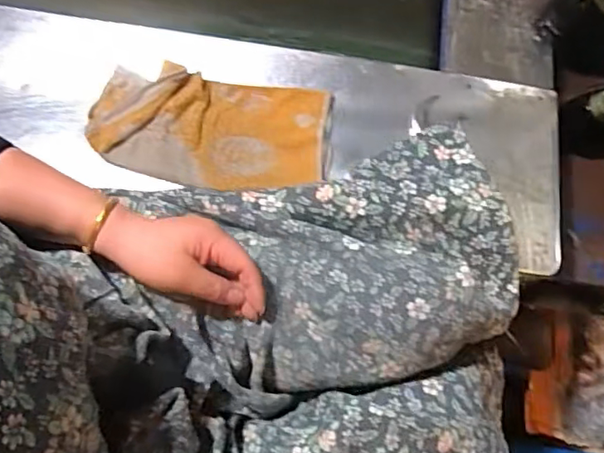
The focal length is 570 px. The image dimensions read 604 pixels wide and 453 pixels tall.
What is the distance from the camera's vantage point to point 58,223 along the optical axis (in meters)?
0.459

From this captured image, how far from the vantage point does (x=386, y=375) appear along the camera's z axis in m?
0.545

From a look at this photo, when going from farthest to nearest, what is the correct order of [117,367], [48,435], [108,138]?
[108,138] → [117,367] → [48,435]

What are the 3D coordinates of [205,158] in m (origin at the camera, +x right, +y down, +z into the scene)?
(-0.102, -0.072, 0.603)

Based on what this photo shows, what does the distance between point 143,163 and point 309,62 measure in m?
0.216

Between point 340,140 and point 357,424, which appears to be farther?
point 340,140

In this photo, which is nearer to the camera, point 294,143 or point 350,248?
point 350,248

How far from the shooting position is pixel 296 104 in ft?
2.072

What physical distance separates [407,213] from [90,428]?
1.139 feet

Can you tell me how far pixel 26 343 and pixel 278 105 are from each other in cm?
40.1

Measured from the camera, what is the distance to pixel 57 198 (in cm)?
45.3

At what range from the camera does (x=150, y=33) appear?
2.099 feet

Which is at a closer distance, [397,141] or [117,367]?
[117,367]

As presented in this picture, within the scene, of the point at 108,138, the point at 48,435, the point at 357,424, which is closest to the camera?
the point at 48,435

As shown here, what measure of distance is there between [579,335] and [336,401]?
62.1 centimetres

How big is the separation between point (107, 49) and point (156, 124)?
108 mm

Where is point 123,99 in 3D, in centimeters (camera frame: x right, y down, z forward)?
(-19.5, -13.9, 62.1)

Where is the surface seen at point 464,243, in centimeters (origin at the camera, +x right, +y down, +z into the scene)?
(16.5, 1.7, 58.0)

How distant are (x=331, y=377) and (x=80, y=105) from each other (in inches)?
15.42

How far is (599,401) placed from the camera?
0.979 meters

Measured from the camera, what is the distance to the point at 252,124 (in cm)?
61.6

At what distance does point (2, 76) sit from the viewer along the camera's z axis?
2.065ft

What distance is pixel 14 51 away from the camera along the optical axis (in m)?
0.634
